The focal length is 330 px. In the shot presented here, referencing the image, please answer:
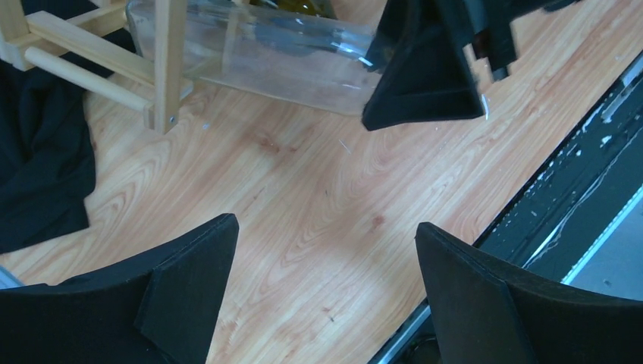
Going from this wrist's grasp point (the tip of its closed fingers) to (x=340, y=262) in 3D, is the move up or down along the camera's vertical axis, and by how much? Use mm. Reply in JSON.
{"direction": "down", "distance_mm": 79}

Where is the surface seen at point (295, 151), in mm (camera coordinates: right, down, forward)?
(-40, -43, 415)

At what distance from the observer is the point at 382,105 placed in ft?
0.711

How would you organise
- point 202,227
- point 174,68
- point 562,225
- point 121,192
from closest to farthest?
point 202,227 → point 174,68 → point 121,192 → point 562,225

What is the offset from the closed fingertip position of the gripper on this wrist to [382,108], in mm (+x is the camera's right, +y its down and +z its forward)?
(38, -70, 69)

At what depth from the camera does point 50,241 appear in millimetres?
393

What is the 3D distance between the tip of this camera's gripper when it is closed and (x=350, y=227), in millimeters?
275

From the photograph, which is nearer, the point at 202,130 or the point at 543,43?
the point at 202,130

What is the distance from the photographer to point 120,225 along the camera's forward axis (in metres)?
0.399

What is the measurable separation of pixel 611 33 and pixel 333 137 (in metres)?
0.413

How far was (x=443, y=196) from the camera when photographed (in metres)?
0.429

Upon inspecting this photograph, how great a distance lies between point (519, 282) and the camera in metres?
0.080

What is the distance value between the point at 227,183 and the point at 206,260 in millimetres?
307

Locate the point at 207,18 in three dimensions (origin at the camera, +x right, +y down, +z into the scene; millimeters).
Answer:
(-89, -124, 242)

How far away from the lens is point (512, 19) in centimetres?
17.2

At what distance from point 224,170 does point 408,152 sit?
0.236 metres

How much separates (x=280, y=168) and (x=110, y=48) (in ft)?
0.704

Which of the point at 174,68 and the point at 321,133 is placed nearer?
the point at 174,68

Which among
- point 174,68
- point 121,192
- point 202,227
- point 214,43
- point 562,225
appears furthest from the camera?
point 562,225

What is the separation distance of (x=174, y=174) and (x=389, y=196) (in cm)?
27.2

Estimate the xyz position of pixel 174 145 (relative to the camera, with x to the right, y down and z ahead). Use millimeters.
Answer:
(-190, -49, 404)

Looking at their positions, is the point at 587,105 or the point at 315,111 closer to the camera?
the point at 315,111

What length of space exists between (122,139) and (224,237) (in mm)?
347

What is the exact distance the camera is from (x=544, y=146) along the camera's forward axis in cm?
43.9

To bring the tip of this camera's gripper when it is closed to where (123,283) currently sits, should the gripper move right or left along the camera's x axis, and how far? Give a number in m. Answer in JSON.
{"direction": "left", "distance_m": 0.044}

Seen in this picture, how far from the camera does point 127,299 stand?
71mm

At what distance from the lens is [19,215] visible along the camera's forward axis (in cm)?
37.5
